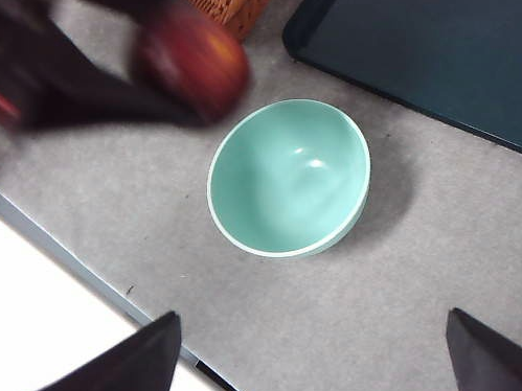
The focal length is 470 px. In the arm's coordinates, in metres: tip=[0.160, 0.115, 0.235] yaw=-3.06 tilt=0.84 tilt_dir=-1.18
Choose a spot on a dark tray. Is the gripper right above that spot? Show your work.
Dark tray: at (511, 51)
Going straight down, the gripper lands at: (415, 384)
Gap right in the picture ≈ 0.094 m
Gap up in the picture ≈ 0.244 m
Picture right, in the arm's axes = (cos(yaw), sin(yaw)) = (cos(-3.06), sin(-3.06)) = (-0.997, -0.082)
Picture up, in the arm's axes = (-sin(yaw), cos(yaw)) = (0.082, -0.997)
Move = gap right × picture right + gap up × picture up = 0.094 × (-0.997, -0.082) + 0.244 × (0.082, -0.997) = (-0.074, -0.251) m
Target = tip + move = (0.160, 0.115) + (-0.074, -0.251) = (0.086, -0.136) m
Distance to move = √((-0.074)² + (-0.251)²) = 0.262 m
Lined up (within 0.02 m)? 0.262 ≥ 0.02, so no
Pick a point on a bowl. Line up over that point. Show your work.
Bowl: at (290, 174)
Going straight down, the gripper lands at: (415, 384)
Gap right in the picture ≈ -0.087 m
Gap up in the picture ≈ 0.163 m
Picture right, in the arm's axes = (cos(yaw), sin(yaw)) = (cos(-3.06), sin(-3.06)) = (-0.997, -0.082)
Picture up, in the arm's axes = (-sin(yaw), cos(yaw)) = (0.082, -0.997)
Move = gap right × picture right + gap up × picture up = -0.087 × (-0.997, -0.082) + 0.163 × (0.082, -0.997) = (0.100, -0.155) m
Target = tip + move = (0.160, 0.115) + (0.100, -0.155) = (0.260, -0.040) m
Distance to move = √(0.100² + (-0.155)²) = 0.184 m
Lined up before the move (within 0.02 m)? 0.184 ≥ 0.02, so no
